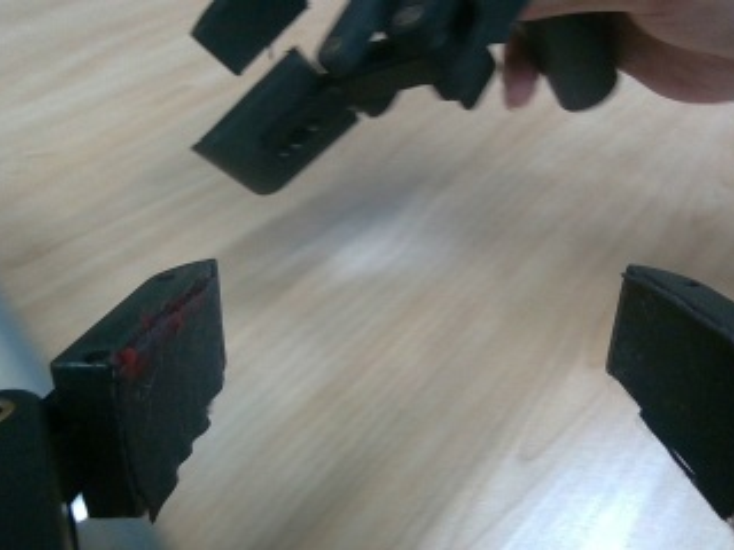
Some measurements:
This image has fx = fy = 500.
i need the depth for the spot at column 400, row 379
Roughly is fine.
~218 mm

How far is the spot at column 698, row 182 from me, looking through this camera? Roughly is fine.
~309 mm

Along the viewing direction, how far away is the spot at column 521, row 90? Roughly is fine.
~181 mm

I'd like the distance from the camera to the spot at column 271, row 33. Roughly is fine.
~193 mm

Find the real distance, not the image one, between the spot at column 154, row 211 and the spot at column 108, row 97. Roughly is fine.
~101 mm

Estimate how far the spot at column 533, row 232 lies from the spot at column 521, row 90 in the physical scene. Roughly is fine.
~107 mm

